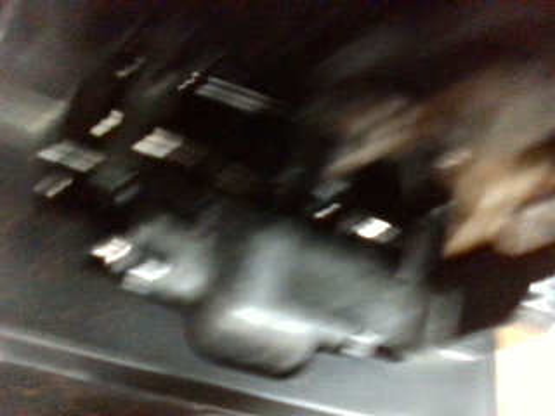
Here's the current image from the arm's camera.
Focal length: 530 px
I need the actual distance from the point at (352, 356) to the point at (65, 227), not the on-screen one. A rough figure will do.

6 centimetres

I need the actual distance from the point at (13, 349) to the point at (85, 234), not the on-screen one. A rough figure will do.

2 centimetres

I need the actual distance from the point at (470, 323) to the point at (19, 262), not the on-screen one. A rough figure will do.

8 centimetres

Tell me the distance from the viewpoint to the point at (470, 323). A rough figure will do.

10 centimetres

